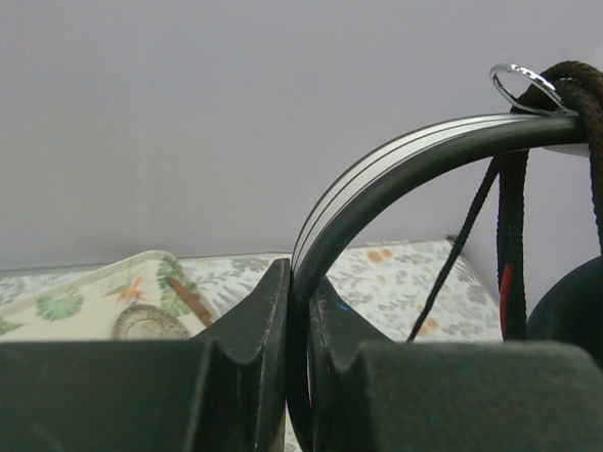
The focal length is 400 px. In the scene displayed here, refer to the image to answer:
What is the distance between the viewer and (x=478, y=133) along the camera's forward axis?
105 millimetres

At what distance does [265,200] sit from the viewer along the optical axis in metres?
0.80

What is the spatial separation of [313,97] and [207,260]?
0.39m

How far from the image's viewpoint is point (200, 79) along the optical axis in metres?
0.59

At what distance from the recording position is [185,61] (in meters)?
0.56

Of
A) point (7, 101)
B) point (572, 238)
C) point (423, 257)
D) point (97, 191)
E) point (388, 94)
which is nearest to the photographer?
point (7, 101)

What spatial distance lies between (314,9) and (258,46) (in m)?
0.10

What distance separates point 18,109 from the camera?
1.765 ft

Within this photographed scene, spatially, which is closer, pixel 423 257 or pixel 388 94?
pixel 388 94

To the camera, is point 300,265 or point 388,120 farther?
point 388,120

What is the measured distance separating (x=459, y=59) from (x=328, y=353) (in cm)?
75.8

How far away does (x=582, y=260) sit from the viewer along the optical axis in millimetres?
811

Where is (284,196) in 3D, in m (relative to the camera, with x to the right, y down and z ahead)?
(-0.035, -0.059, 0.807)

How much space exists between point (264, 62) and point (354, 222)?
1.815ft

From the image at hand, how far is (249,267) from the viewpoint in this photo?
84.3 centimetres

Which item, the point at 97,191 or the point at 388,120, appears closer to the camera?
the point at 97,191

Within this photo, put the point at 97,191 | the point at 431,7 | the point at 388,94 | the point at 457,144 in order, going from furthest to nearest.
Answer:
the point at 388,94 > the point at 97,191 > the point at 431,7 > the point at 457,144

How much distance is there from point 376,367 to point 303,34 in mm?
627

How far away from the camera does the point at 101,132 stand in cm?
59.7

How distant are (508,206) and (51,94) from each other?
59.5 centimetres

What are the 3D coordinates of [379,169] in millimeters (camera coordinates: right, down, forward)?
(22, -16, 111)

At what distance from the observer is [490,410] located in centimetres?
3.0

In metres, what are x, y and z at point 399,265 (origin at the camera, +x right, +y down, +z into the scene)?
(0.237, 0.095, 0.967)
